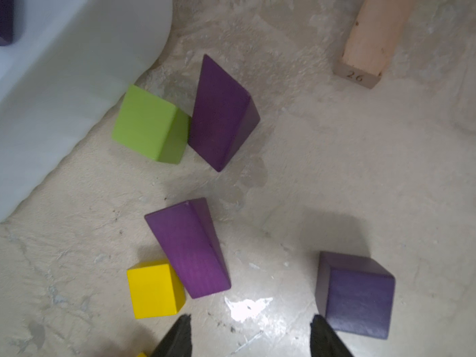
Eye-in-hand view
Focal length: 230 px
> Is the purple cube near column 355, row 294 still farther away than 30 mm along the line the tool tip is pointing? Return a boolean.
False
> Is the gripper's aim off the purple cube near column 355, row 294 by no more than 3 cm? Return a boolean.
False
